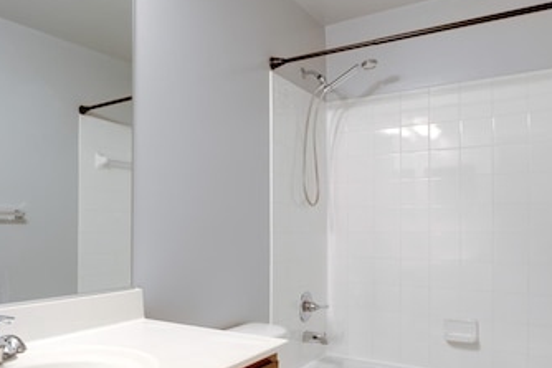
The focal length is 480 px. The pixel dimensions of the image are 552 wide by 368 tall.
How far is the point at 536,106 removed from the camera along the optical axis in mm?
2676

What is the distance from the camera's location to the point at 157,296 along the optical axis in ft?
5.07

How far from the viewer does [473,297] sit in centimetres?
269

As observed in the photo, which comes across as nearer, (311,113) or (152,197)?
(152,197)

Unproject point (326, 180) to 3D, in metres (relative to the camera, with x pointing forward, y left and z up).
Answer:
(2.96, -0.27, 0.01)

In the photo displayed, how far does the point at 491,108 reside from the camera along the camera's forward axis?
9.00 ft

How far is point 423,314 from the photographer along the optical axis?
9.04ft

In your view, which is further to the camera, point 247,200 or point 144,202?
point 247,200

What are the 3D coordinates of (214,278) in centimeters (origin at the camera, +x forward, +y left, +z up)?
(184, 25, -37)

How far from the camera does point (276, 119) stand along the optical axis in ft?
7.90

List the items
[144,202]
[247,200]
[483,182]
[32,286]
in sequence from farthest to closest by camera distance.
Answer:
1. [483,182]
2. [247,200]
3. [144,202]
4. [32,286]

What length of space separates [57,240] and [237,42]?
1223 millimetres

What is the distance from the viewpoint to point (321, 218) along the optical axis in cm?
289

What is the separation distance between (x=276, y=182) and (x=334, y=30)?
1201 mm

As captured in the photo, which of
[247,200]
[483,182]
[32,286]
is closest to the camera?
[32,286]

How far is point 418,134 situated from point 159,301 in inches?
73.3

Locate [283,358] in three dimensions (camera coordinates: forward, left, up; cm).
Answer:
(225, -2, -83)

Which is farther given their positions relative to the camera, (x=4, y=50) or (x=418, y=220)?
(x=418, y=220)

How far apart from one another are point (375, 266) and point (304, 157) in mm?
760

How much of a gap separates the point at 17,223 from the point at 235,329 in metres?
1.02

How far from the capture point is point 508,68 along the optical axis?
8.95 ft

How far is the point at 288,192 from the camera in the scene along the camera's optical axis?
2.50 meters

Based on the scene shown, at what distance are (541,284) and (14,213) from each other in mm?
2447
